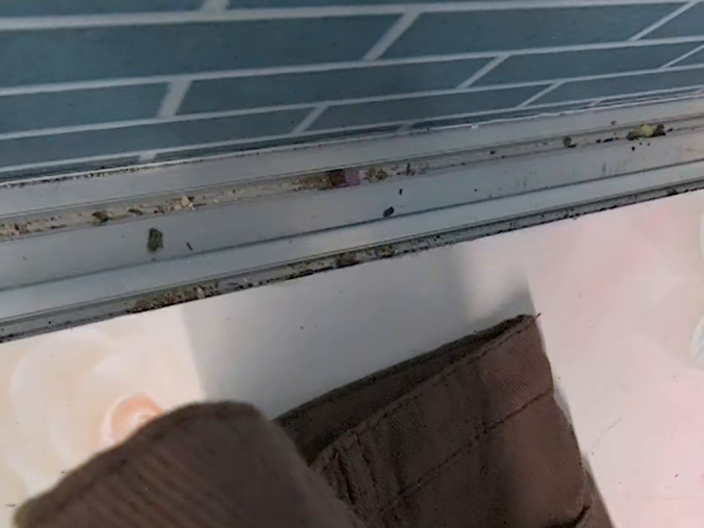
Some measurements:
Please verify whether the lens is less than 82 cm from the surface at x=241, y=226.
yes
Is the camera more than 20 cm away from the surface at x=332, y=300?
yes
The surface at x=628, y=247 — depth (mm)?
372 mm
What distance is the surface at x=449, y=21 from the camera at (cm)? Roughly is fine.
26 cm
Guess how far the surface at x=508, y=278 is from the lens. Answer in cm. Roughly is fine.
34 cm
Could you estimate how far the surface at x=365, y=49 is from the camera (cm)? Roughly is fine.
26 cm
